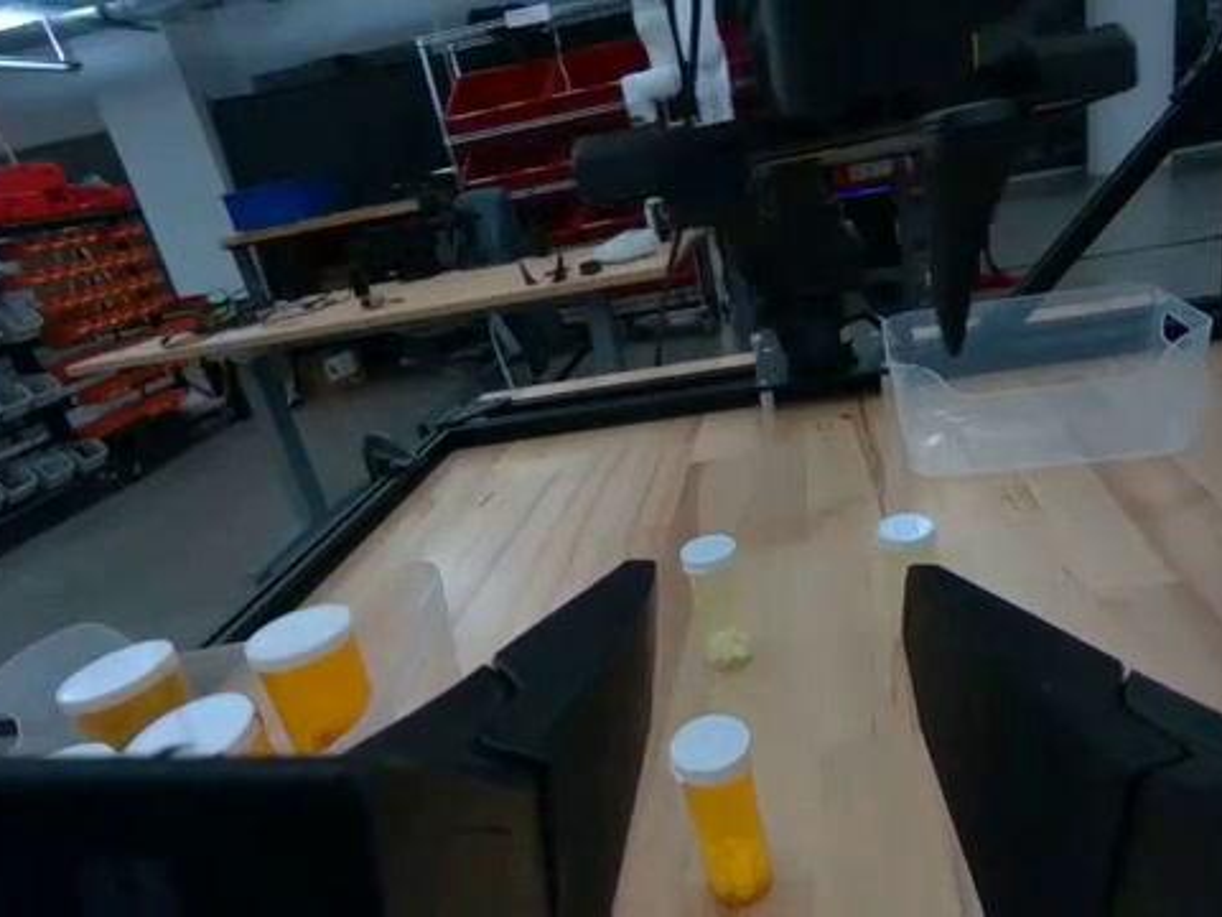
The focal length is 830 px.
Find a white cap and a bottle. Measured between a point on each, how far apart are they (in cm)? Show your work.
White cap: pixel (141, 663), depth ~ 36.0 cm
Bottle: pixel (711, 737), depth ~ 26.9 cm
Gap in the image plane ~ 25.3 cm
Depth gap = 36.0 - 26.9 = 9.1 cm
Total distance = sqrt(gap in the image plane**2 + depth gap**2) = sqrt(25.3**2 + 9.1**2) = 26.9 cm
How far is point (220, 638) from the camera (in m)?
0.49
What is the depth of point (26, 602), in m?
2.89
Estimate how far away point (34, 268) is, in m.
3.85
